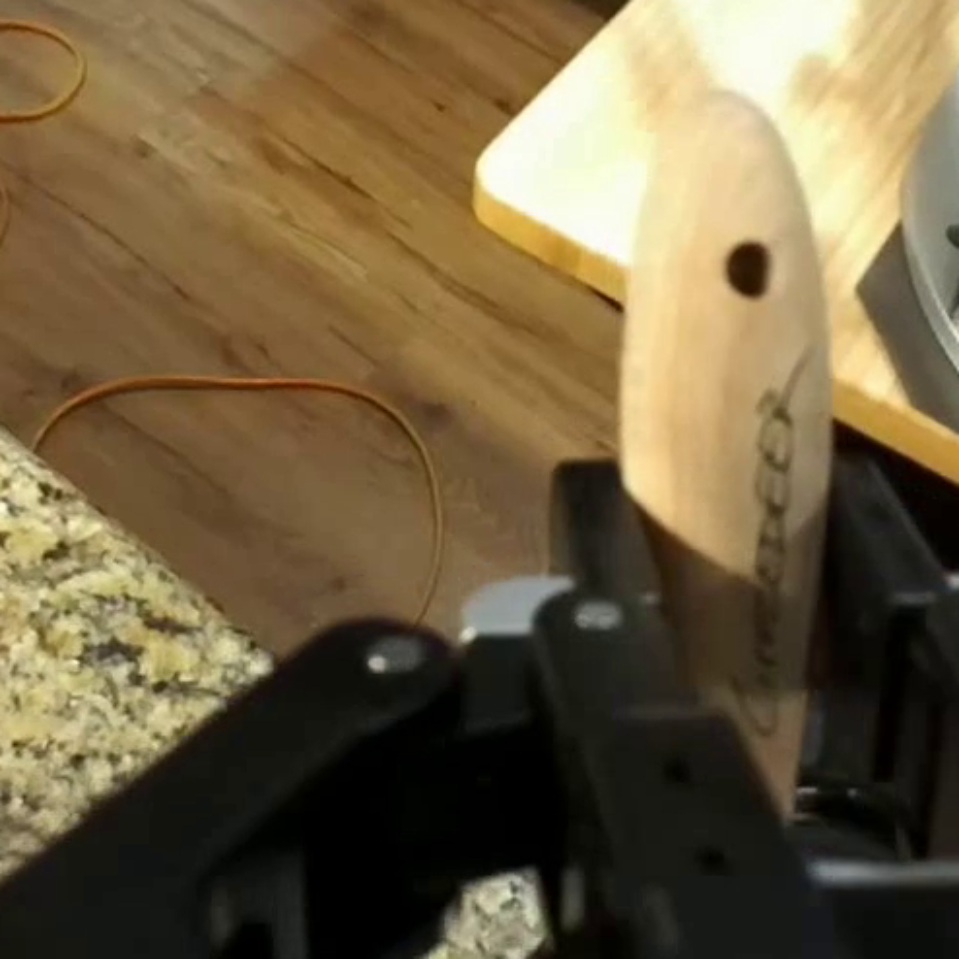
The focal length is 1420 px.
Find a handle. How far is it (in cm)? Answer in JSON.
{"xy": [723, 311], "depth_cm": 14.6}
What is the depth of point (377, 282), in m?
1.63
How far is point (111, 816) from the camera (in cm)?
9.9
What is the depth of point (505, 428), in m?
1.52
